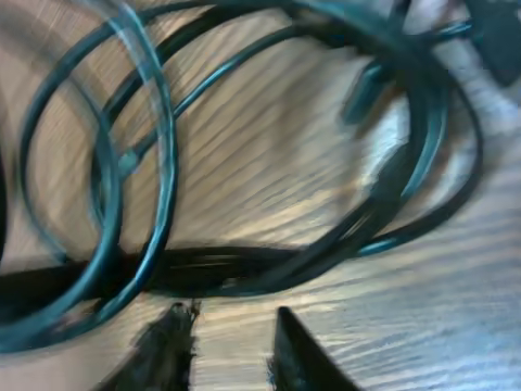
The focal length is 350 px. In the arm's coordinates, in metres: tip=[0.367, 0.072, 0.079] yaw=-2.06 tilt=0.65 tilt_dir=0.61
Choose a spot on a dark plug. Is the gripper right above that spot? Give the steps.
Dark plug: at (506, 45)
Spot straight below the gripper: (341, 244)
Error right in the picture ≈ 0.055 m
Error up in the picture ≈ 0.084 m
Picture right, in the arm's axes = (cos(yaw), sin(yaw)) = (cos(-2.06), sin(-2.06)) = (-0.470, -0.883)
Picture up, in the arm's axes = (-sin(yaw), cos(yaw)) = (0.883, -0.470)
Move = error right × picture right + error up × picture up = 0.055 × (-0.470, -0.883) + 0.084 × (0.883, -0.470) = (0.048, -0.088) m
Goal = tip + move = (0.367, 0.072) + (0.048, -0.088) = (0.415, -0.016) m
Distance to move = √(0.048² + (-0.088)²) = 0.100 m
Lined up (within 0.02 m)? 0.100 ≥ 0.02, so no
